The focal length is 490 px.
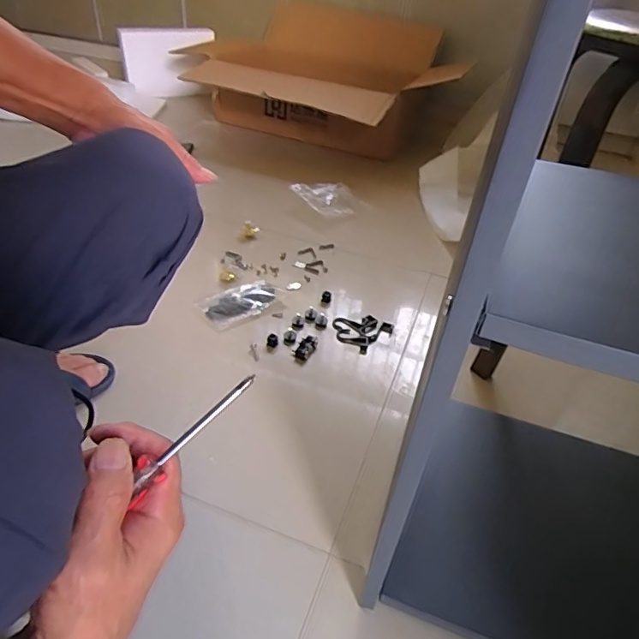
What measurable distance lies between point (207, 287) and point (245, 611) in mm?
518

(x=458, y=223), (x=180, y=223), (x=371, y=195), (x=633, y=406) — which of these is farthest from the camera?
(x=371, y=195)

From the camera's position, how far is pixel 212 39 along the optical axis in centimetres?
161.3

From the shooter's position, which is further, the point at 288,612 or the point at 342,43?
the point at 342,43

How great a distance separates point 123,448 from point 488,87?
1640mm

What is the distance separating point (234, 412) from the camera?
65.9 centimetres

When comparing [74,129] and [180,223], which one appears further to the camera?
[74,129]

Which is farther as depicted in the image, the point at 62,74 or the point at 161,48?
the point at 161,48

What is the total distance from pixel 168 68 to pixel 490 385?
147.5 centimetres

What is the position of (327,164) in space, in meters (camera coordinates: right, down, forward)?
(0.023, -0.431, 1.368)

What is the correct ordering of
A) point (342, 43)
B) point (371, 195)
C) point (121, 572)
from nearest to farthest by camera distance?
point (121, 572)
point (371, 195)
point (342, 43)

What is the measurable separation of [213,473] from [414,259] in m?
0.611

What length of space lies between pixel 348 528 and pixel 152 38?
1.623 meters

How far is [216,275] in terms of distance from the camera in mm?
886

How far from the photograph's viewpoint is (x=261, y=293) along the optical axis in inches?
33.02

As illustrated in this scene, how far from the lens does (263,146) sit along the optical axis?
1.438m

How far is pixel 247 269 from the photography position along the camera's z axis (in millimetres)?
911

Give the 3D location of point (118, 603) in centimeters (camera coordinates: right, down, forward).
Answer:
(-10.1, 14.3, 24.7)

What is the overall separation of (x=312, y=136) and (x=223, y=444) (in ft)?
3.638

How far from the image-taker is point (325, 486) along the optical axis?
58.9cm

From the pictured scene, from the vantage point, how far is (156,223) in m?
0.405

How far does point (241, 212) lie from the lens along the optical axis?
1.074 m

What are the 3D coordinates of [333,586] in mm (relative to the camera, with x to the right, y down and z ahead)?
(14, 269, 496)
